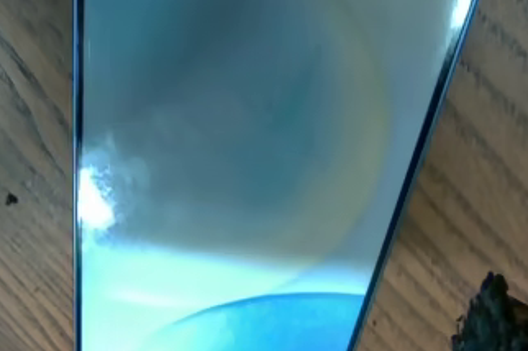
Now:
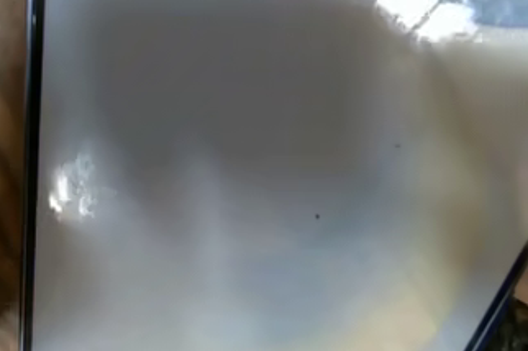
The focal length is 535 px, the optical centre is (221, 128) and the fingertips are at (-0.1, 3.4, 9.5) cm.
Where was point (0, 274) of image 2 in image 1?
[40, 170]
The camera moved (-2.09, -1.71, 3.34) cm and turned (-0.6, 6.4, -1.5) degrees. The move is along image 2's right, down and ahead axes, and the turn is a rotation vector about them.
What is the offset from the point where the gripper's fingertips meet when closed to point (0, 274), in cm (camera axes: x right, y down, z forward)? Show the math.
Match in image 1: (40, 170)
Lens distortion: small
With the camera's turn undone = (40, 170) rotated by (0.6, -6.4, 1.5) degrees = (-30, 160)
Parallax in y = 160 − 274 = -114 px
Pixels from centre = 160 − 128 = 32 px
Depth = (focal length × move down − pixels from centre × move ahead) / parallax = (535 × (-1.71) − 32 × 3.34) / (-114) = (-914.85 − 106.88) / (-114) = -1021.73 / (-114) = 9.0 cm
Right of the camera = (x − centre x) × depth / focal length = (0 − 221) × 9.0 / 535 = -3.7 cm
Down from the camera = (y − centre y) × depth / focal length = (274 − 128) × 9.0 / 535 = 2.5 cm
Offset = (right, down, depth) − fingertips = (-3.7, 2.5, 9.0) − (-0.1, 3.4, 9.5) = (-3.6, -0.9, -0.5) cm
Between the fingers? maybe
